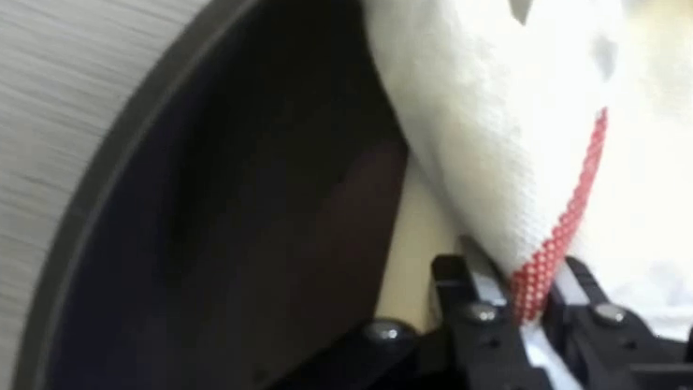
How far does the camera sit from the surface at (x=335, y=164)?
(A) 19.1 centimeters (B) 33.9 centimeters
A
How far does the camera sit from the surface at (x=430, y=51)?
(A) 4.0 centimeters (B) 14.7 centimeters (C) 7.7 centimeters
B
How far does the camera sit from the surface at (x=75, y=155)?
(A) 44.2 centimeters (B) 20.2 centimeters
B
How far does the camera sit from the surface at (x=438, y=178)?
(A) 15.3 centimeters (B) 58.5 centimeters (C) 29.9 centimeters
A
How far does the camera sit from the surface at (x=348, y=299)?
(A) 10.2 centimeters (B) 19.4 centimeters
B
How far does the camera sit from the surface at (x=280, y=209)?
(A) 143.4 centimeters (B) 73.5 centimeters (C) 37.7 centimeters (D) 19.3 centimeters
D
